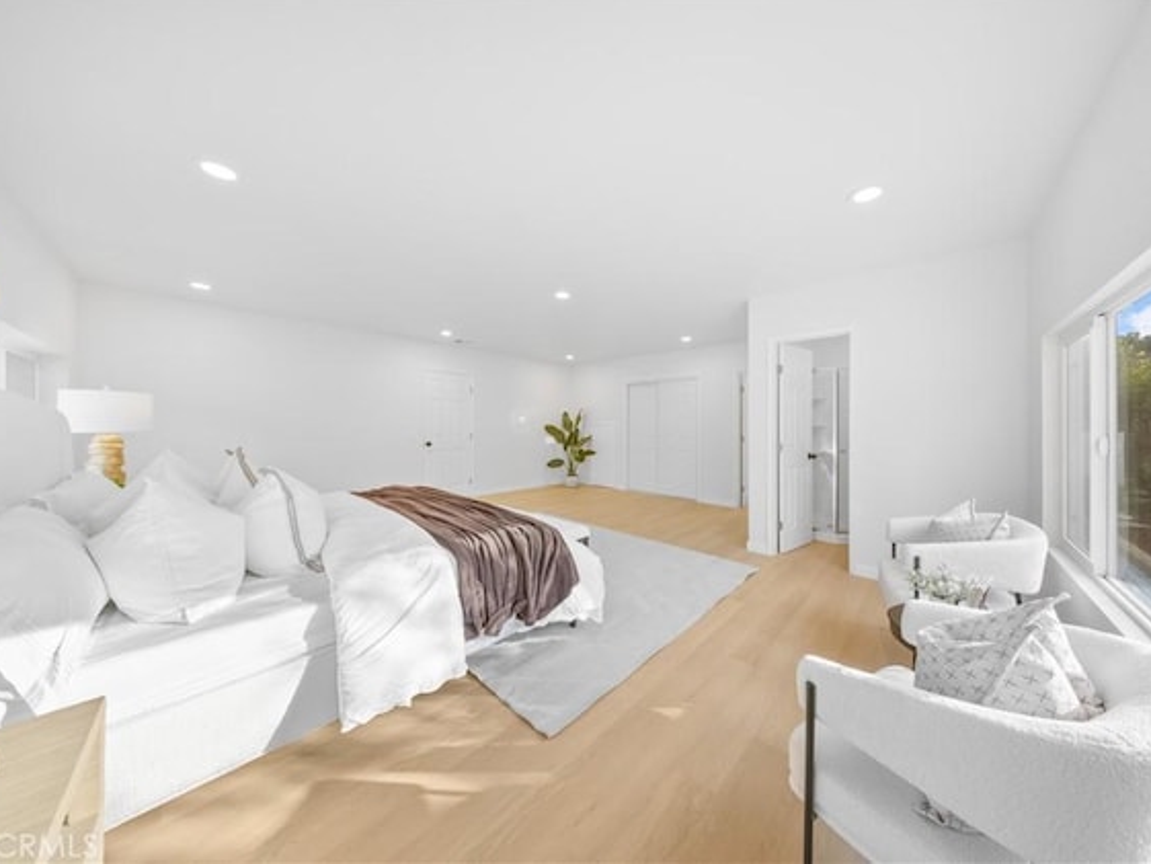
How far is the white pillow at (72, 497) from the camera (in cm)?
175.1
